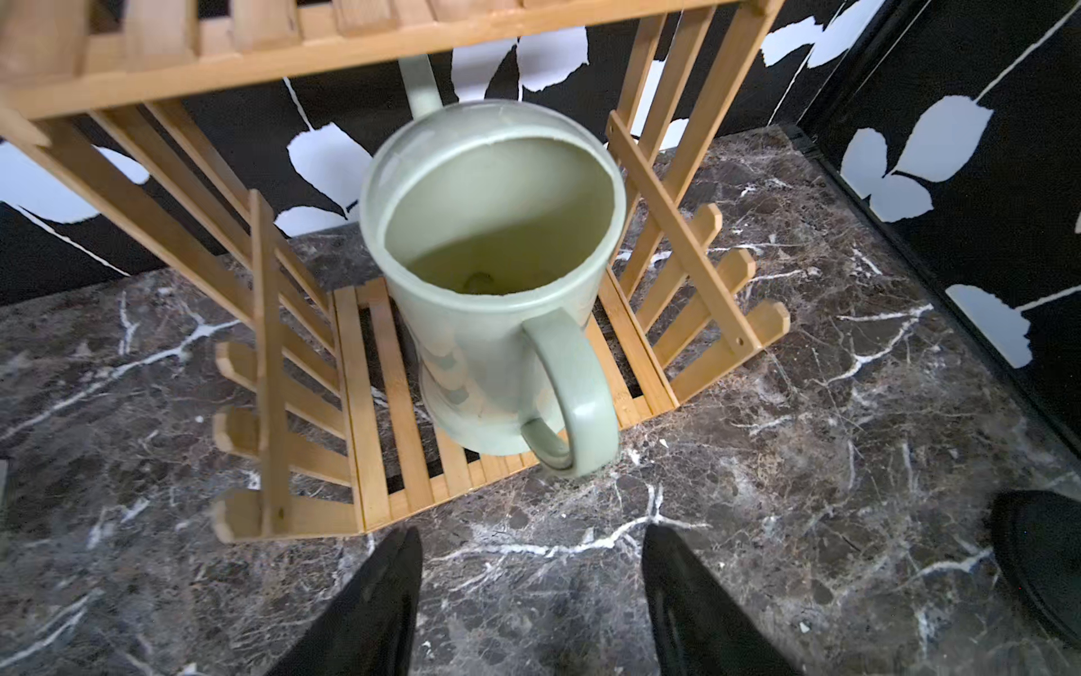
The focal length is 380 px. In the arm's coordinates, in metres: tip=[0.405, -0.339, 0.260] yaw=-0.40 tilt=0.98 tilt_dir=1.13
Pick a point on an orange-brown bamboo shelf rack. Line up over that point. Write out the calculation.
Orange-brown bamboo shelf rack: pixel (84, 80)
Where the gripper would land: (515, 548)
Offset right in the picture ~ -0.129 m
Offset up in the picture ~ 0.109 m
Picture right, in the arm's axes = (cos(yaw), sin(yaw)) = (cos(-0.40), sin(-0.40)) = (0.921, -0.389)
Picture up, in the arm's axes = (-sin(yaw), cos(yaw)) = (0.389, 0.921)
Move = offset right * picture right + offset up * picture up = -0.129 * (0.921, -0.389) + 0.109 * (0.389, 0.921) = (-0.076, 0.151) m
New position = tip + move = (0.405, -0.339) + (-0.076, 0.151) = (0.329, -0.188) m
Distance to move = sqrt((-0.076)**2 + 0.151**2) = 0.169 m
Lined up before moving (within 0.02 m)? 0.169 >= 0.02, so no
